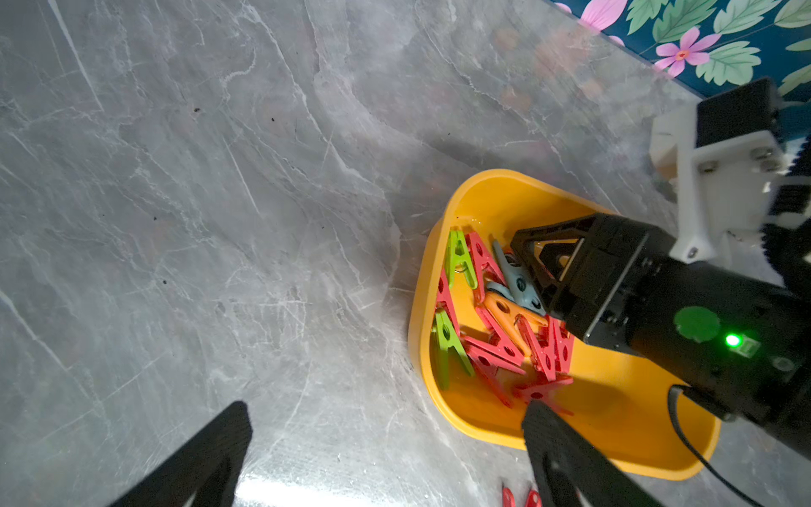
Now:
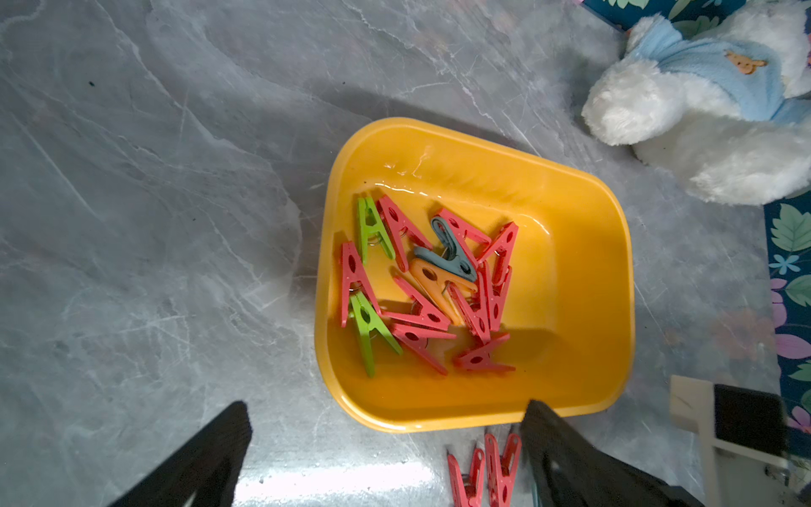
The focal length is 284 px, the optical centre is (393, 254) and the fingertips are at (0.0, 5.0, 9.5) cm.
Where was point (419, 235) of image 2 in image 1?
[497, 271]
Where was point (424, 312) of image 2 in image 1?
[501, 344]
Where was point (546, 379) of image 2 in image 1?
[612, 435]
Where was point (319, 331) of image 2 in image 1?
[418, 337]
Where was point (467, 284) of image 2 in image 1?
[536, 318]
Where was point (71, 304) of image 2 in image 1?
[232, 277]
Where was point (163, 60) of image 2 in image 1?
[320, 107]
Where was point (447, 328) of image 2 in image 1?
[520, 363]
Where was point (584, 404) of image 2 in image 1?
[659, 466]
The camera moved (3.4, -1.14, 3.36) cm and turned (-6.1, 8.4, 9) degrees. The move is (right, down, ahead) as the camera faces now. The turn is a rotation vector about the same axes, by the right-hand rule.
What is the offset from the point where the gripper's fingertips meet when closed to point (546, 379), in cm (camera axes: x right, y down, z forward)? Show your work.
Match in image 1: (612, 435)
Lens distortion: small, but non-square pixels can throw off triangulation
Estimated depth ≈ 22.9 cm
Right of the camera ≈ 12.4 cm
Down from the camera ≈ 9.5 cm
Offset = (right, down, depth) - fingertips = (12.4, 9.5, 22.9) - (0.0, 5.0, 9.5) = (12.4, 4.5, 13.4) cm
Between the fingers? no
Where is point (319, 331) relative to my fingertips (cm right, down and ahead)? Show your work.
Match in image 1: (418, 337)
Lens distortion: small
Without the rotation = (418, 337) rotated by (6.1, -8.4, -9) degrees = (386, 303)
Parallax in x = 386 - 319 = 67 px
Pixels from centre = 386 - 393 = -7 px
Depth = (focal length * move right - pixels from centre * move ahead) / parallax = (284 * 3.4 - (-7) * 3.36) / 67 = (965.6 - (-23.52)) / 67 = 989.12 / 67 = 14.8 cm
Right of the camera ≈ -3.8 cm
Down from the camera ≈ 3.8 cm
Offset = (right, down, depth) - fingertips = (-3.8, 3.8, 14.8) - (0.0, 5.0, 9.5) = (-3.8, -1.2, 5.3) cm
Between the fingers? no
